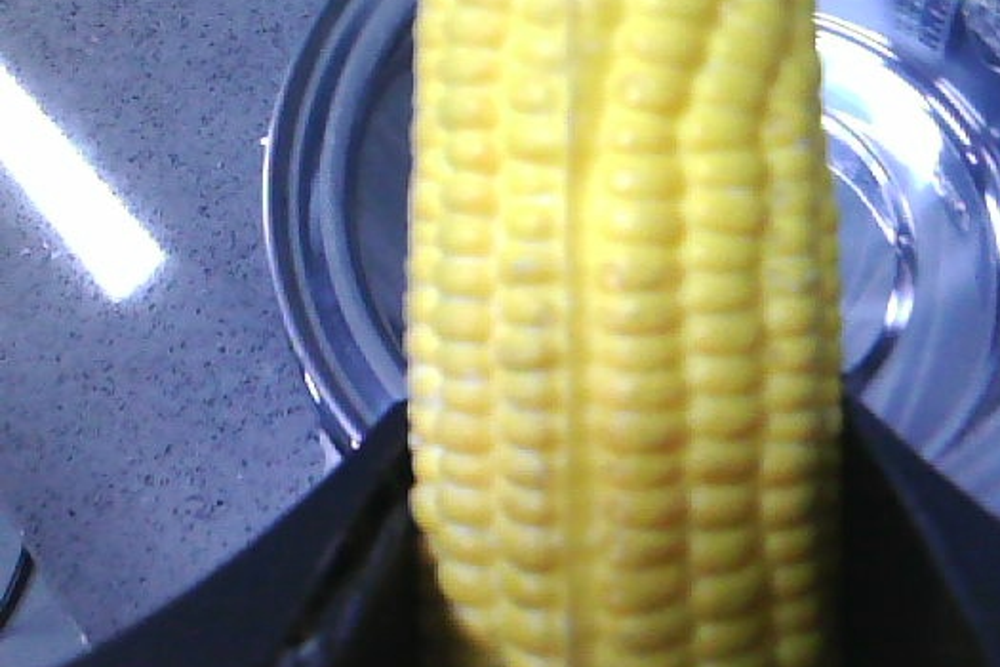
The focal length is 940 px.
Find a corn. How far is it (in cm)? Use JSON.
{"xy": [623, 258], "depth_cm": 8.1}
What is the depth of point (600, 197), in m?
0.08
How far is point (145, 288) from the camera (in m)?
0.40
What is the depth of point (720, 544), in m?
0.08
